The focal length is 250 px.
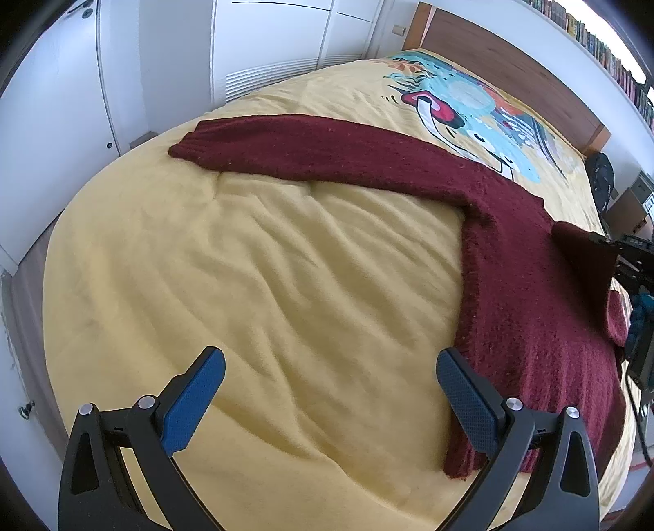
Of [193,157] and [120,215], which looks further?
[193,157]

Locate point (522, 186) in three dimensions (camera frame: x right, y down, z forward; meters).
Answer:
(0.404, -0.179, 0.392)

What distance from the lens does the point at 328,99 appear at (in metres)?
0.39

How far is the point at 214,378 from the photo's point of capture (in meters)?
0.09

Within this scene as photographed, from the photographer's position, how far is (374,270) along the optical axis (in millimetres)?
209

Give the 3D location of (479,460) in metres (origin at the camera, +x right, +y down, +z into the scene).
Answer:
(0.124, 0.157, 0.135)

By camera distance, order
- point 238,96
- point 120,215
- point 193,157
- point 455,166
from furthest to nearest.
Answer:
point 238,96 → point 455,166 → point 193,157 → point 120,215

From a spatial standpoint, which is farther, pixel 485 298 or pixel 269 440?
pixel 485 298

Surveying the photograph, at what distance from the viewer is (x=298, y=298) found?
0.612ft

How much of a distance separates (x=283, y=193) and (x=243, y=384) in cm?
18.2

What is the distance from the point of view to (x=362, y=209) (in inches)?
9.60

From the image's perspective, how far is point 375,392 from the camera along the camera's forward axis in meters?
0.16

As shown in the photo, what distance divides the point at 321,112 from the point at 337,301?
323mm

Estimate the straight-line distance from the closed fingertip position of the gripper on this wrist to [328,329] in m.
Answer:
0.05

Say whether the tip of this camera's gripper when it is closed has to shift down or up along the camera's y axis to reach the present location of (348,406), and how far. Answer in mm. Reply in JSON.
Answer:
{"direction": "down", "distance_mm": 57}

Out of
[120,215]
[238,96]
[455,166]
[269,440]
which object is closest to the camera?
[269,440]

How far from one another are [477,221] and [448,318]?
136 millimetres

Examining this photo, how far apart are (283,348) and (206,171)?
0.710ft

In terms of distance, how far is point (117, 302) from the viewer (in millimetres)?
153

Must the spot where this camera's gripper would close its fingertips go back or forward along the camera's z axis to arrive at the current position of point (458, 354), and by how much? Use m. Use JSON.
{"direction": "back", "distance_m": 0.040}

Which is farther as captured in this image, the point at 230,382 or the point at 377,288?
the point at 377,288

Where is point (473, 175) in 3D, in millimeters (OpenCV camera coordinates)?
(218, -145, 319)

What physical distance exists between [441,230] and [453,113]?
507 mm

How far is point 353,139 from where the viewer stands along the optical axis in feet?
0.99

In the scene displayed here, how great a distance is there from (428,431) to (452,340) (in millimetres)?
79

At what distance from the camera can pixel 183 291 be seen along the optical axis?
17.2cm

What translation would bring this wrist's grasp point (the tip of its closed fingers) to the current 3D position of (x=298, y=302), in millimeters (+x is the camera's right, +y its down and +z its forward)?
(-23, -12, 55)
